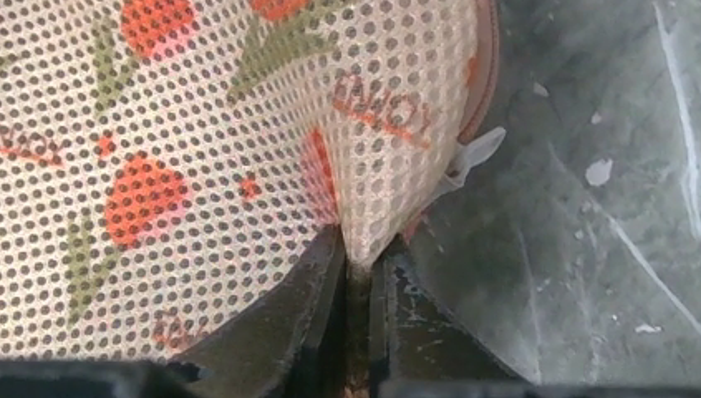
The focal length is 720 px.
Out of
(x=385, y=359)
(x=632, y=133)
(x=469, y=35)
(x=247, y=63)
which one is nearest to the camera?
(x=385, y=359)

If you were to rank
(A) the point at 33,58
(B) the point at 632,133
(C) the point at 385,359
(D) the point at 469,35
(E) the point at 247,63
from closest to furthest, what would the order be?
(C) the point at 385,359, (D) the point at 469,35, (E) the point at 247,63, (A) the point at 33,58, (B) the point at 632,133

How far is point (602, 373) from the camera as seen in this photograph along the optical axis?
205 millimetres

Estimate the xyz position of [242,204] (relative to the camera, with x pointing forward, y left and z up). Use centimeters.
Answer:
(16.1, 2.4, -0.1)

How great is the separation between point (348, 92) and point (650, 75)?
0.367ft

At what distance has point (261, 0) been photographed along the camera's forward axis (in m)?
0.139

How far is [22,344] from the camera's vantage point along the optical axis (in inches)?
6.72

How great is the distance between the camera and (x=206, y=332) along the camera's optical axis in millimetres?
160

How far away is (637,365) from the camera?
0.665 ft

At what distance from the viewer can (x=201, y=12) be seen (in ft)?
0.512

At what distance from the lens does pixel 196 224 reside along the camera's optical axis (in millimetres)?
164

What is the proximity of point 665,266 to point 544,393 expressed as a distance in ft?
0.601

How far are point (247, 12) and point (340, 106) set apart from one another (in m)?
0.036

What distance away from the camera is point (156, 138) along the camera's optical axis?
0.552 feet

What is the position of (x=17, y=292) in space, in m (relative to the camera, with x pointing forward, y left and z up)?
(0.172, 0.077, -0.022)

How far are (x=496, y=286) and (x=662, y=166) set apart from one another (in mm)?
58

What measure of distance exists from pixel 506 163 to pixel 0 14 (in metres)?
0.137

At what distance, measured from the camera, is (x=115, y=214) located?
0.169 meters

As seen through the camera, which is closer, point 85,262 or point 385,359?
point 385,359

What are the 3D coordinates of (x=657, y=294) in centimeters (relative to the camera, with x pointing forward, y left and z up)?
(20.0, -8.7, -2.7)

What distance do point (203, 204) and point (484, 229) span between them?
0.085 metres

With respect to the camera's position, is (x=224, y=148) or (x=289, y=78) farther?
(x=224, y=148)

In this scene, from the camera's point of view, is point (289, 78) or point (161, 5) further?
point (161, 5)
